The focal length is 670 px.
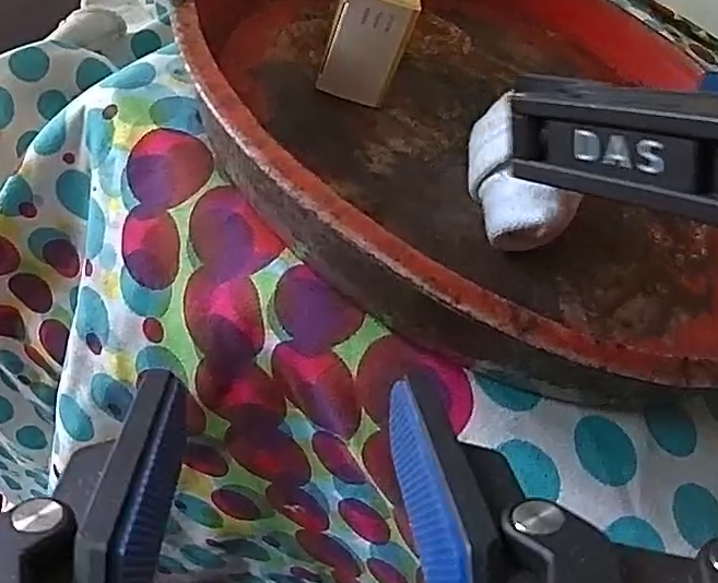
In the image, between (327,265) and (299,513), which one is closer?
(327,265)

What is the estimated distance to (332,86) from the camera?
10.68 inches

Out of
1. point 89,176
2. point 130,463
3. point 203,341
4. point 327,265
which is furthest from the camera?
point 89,176

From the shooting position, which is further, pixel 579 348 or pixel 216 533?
pixel 216 533

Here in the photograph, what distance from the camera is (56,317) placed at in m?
0.313

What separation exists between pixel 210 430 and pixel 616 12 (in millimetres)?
346

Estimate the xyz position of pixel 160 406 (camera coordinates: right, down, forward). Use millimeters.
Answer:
(-31, 18, 101)

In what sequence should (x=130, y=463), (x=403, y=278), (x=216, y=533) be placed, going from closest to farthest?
1. (x=130, y=463)
2. (x=403, y=278)
3. (x=216, y=533)

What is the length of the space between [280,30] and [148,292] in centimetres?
14.8

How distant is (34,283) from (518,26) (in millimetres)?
323

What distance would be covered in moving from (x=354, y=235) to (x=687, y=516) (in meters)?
0.140

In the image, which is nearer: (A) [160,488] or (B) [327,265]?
(A) [160,488]

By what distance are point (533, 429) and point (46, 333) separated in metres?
0.248

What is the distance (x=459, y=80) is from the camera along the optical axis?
1.050 feet

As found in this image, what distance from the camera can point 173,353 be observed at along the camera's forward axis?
22.9 centimetres

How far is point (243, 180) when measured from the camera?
20.6 cm

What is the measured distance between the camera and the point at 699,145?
110mm

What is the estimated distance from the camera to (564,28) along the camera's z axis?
0.401 m

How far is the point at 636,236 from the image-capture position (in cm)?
27.8

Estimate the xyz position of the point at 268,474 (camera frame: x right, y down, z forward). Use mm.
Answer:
(-33, 70, 247)

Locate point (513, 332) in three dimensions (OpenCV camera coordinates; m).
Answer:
(0.038, 0.011, 0.164)

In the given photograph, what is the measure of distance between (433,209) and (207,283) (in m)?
0.087

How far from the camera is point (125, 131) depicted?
0.230 m
